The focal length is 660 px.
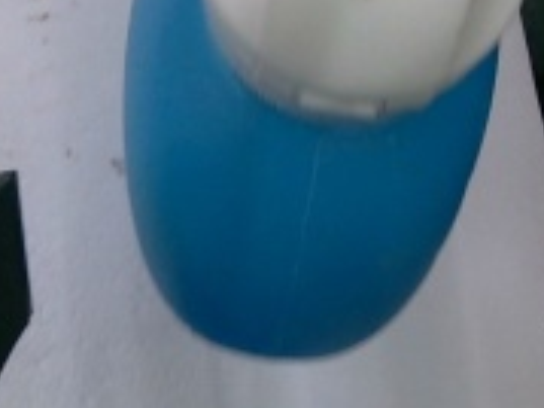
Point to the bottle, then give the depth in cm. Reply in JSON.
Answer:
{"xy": [275, 269], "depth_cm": 8.9}

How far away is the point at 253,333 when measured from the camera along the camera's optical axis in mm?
97

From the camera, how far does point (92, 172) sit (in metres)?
0.246

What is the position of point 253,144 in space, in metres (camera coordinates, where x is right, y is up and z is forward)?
(-0.002, 0.007, 0.081)

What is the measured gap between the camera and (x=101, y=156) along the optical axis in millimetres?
247

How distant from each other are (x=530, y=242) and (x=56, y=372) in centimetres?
18.7

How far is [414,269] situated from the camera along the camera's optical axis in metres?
0.096

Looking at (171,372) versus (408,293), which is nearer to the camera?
(408,293)

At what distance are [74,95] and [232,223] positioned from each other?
0.180m

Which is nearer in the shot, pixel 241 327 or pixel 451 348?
pixel 241 327

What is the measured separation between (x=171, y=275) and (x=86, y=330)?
16.2 centimetres

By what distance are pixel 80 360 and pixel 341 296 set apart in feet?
0.577

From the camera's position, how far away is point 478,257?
10.21 inches

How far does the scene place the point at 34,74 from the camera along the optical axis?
24.5 centimetres

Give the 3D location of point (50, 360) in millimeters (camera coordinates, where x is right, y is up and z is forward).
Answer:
(-83, -58, 241)

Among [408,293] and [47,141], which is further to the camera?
[47,141]

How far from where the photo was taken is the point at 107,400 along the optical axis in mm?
243

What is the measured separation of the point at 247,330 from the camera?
97 mm
